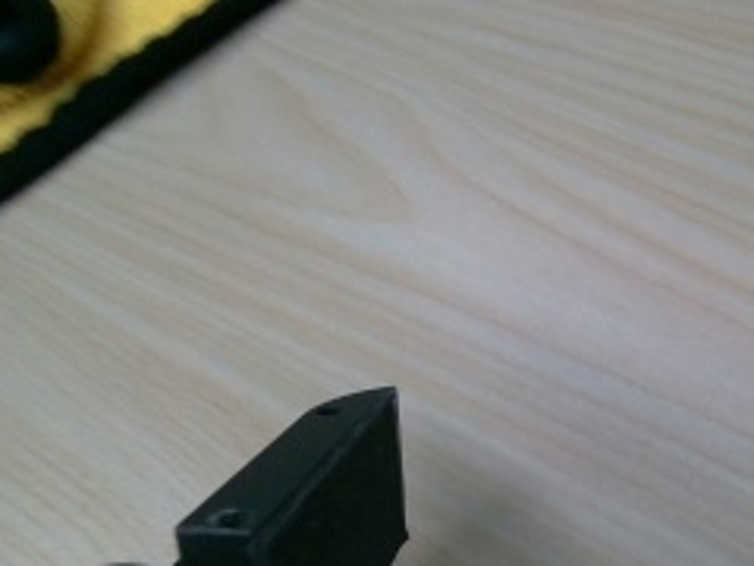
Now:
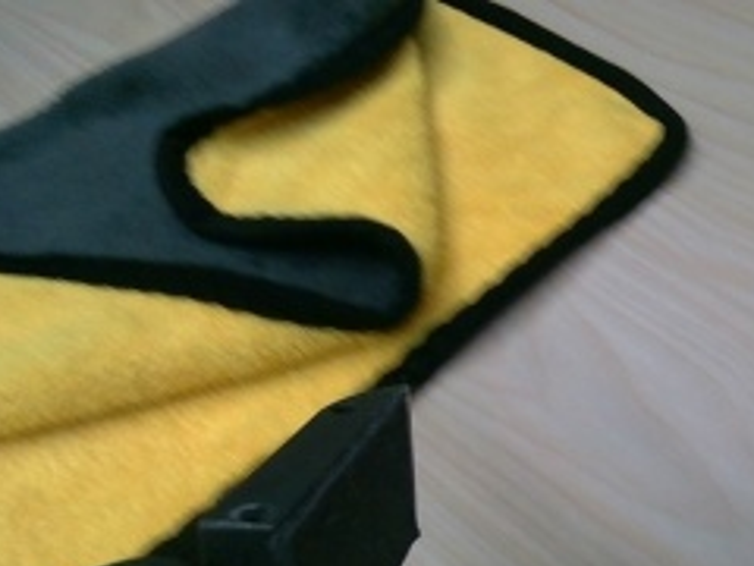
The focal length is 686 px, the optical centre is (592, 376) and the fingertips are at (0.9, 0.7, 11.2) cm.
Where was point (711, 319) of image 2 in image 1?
[399, 50]
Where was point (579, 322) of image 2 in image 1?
[258, 68]
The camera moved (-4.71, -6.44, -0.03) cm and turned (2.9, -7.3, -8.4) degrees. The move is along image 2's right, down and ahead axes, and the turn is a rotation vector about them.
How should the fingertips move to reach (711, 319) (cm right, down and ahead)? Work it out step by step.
In image 1: (399, 50)
Lens distortion: small
Without the rotation = (399, 50) rotated by (-2.9, 7.3, 8.4) degrees = (538, 81)
Shift in y = 81 - 319 = -238 px
Pixels from centre = 81 - 376 = -295 px
Depth = (focal length · move down - pixels from centre · move ahead) / shift = (686 · (-6.44) - (-295) · (-0.03)) / (-238) = (-4417.84 - 8.85) / (-238) = -4426.69 / (-238) = 18.6 cm
Right of the camera = (x - centre x) · depth / focal length = (711 - 592) · 18.6 / 686 = 3.2 cm
Down from the camera = (y - centre y) · depth / focal length = (319 - 376) · 18.6 / 686 = -1.5 cm
Offset = (right, down, depth) - fingertips = (3.2, -1.5, 18.6) - (0.9, 0.7, 11.2) = (2.3, -2.2, 7.4) cm
If I closed now, would that point be between the fingertips? no
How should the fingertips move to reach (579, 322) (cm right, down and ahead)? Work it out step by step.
In image 1: (258, 68)
Lens distortion: small
Without the rotation = (258, 68) rotated by (-2.9, 7.3, 8.4) degrees = (408, 86)
Shift in y = 86 - 322 = -236 px
Pixels from centre = 86 - 376 = -290 px
Depth = (focal length · move down - pixels from centre · move ahead) / shift = (686 · (-6.44) - (-290) · (-0.03)) / (-236) = (-4417.84 - 8.7) / (-236) = -4426.54 / (-236) = 18.8 cm
Right of the camera = (x - centre x) · depth / focal length = (579 - 592) · 18.8 / 686 = -0.4 cm
Down from the camera = (y - centre y) · depth / focal length = (322 - 376) · 18.8 / 686 = -1.5 cm
Offset = (right, down, depth) - fingertips = (-0.4, -1.5, 18.8) - (0.9, 0.7, 11.2) = (-1.3, -2.2, 7.6) cm
If I closed now, would that point be between the fingertips? no
